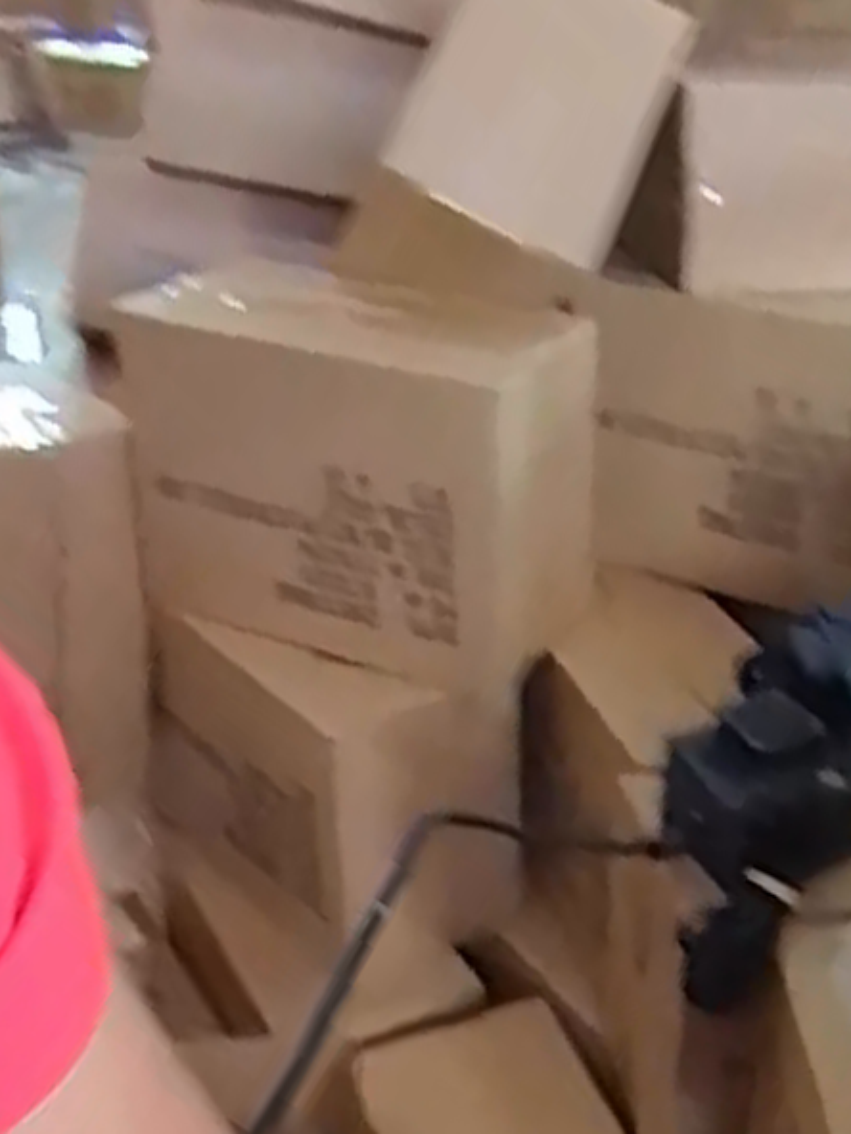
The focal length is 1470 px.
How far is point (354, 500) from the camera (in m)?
0.754
